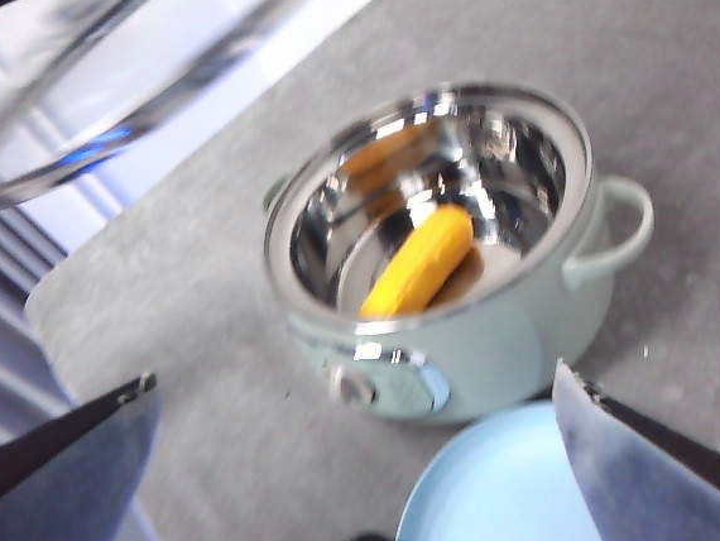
Which of the surface at (701, 525) or the corn at (418, 261) is the shorter distance from the camera? Use a full sentence.
Answer: When the surface at (701, 525) and the corn at (418, 261) are compared by distance to the camera, the closer is the surface at (701, 525).
Which of the surface at (72, 272) or the surface at (4, 331) is the shorter distance from the camera? Use a full sentence.
Answer: When the surface at (72, 272) and the surface at (4, 331) are compared by distance to the camera, the closer is the surface at (72, 272).
Which of the surface at (628, 300) or the surface at (557, 282) is the shorter distance from the camera? Use a full sentence.
Answer: When the surface at (628, 300) and the surface at (557, 282) are compared by distance to the camera, the closer is the surface at (557, 282).
